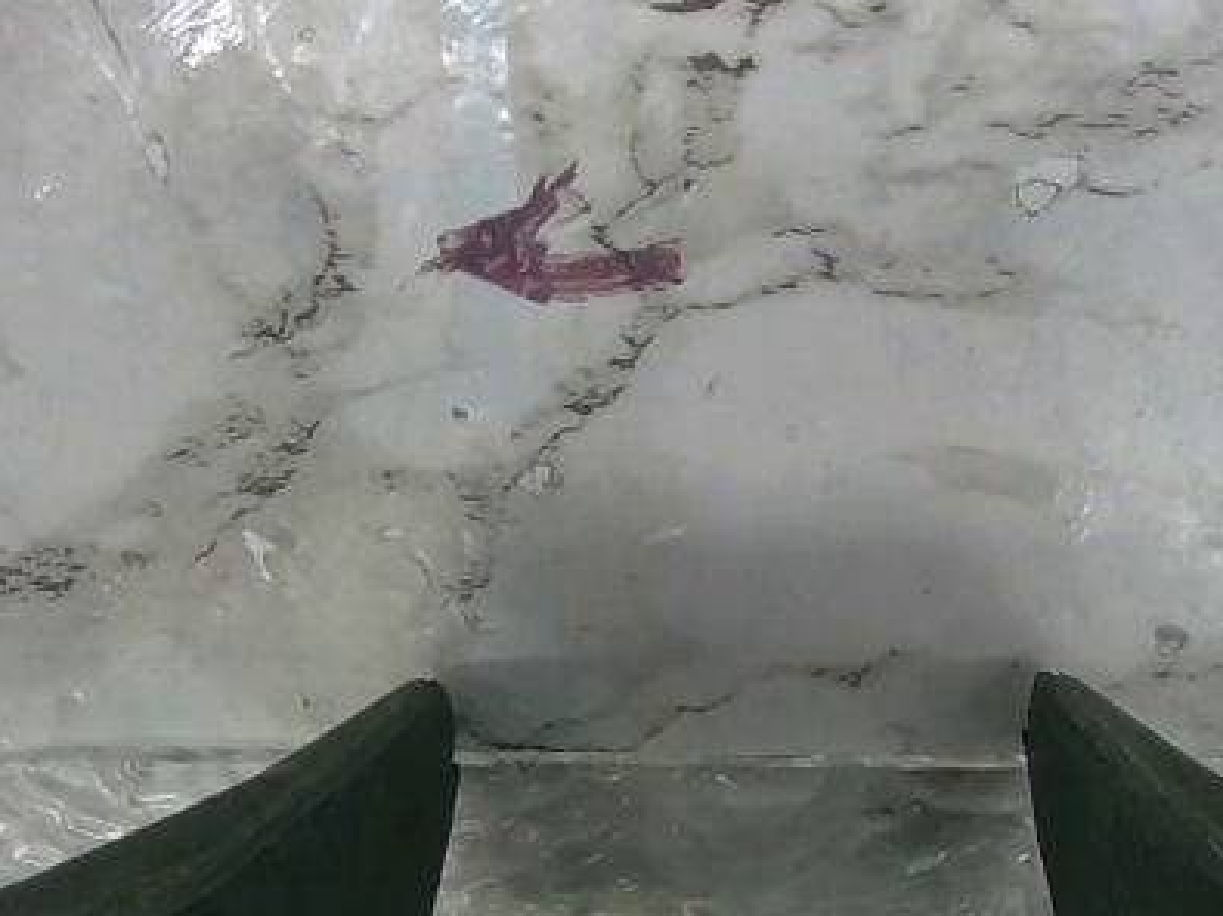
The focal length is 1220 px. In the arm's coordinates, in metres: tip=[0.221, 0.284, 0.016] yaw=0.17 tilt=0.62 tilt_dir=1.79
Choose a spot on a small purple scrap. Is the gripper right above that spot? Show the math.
Small purple scrap: at (500, 249)
Where the gripper would land: (750, 703)
Offset right in the picture ≈ -0.026 m
Offset up in the picture ≈ 0.055 m
Picture right, in the arm's axes = (cos(yaw), sin(yaw)) = (cos(0.17), sin(0.17)) = (0.986, 0.169)
Picture up, in the arm's axes = (-sin(yaw), cos(yaw)) = (-0.169, 0.986)
Move = offset right · picture right + offset up · picture up = -0.026 · (0.986, 0.169) + 0.055 · (-0.169, 0.986) = (-0.035, 0.050) m
Target = tip + move = (0.221, 0.284) + (-0.035, 0.050) = (0.186, 0.334) m
Distance to move = √((-0.035)² + 0.050²) = 0.061 m
Lined up (within 0.02 m)? 0.061 ≥ 0.02, so no
